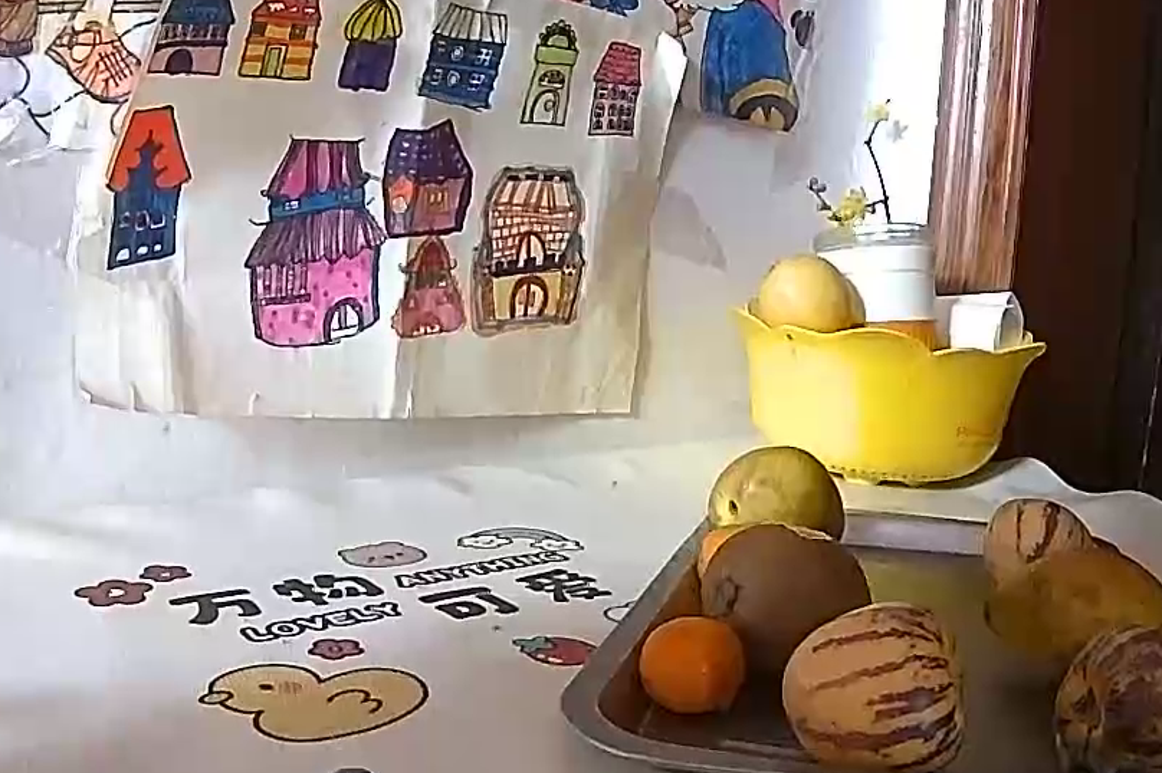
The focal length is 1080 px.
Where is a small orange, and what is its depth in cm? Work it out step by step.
Pixel: (691, 661)
Opposite edges: (639, 665), (745, 665)
Size in the image = 745 - 639 = 106 px
Real size ≈ 3.4 cm
Depth = focal length * real size / size in the image = 1080 * 3.4 / 106 = 34.6 cm
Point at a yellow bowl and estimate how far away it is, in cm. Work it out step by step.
Pixel: (889, 408)
Opposite edges: (749, 388), (1006, 417)
Size in the image = sqrt((1006 - 749)^2 + (417 - 388)^2) = 259 px
Real size ≈ 16.9 cm
Depth = focal length * real size / size in the image = 1080 * 16.9 / 259 = 70.5 cm
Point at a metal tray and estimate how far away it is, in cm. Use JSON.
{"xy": [913, 558], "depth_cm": 53.3}
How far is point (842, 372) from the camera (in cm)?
64.5
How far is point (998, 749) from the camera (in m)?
0.33
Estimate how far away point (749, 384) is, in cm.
72.0
